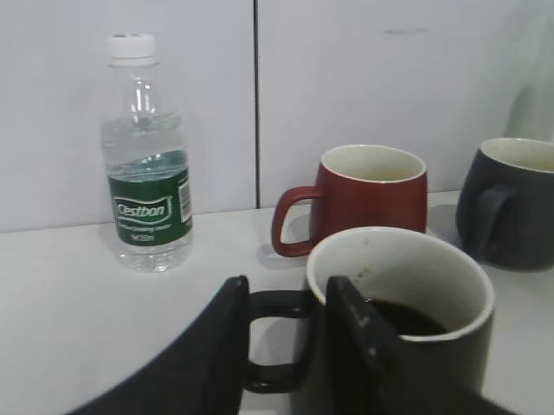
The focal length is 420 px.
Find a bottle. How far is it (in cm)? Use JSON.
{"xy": [143, 140], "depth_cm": 30.2}
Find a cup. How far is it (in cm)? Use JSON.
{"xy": [368, 185], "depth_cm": 29.0}
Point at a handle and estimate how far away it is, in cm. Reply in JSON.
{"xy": [295, 194], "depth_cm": 31.2}
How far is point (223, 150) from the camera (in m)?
0.406
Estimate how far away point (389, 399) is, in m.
0.064
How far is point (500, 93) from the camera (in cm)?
45.1
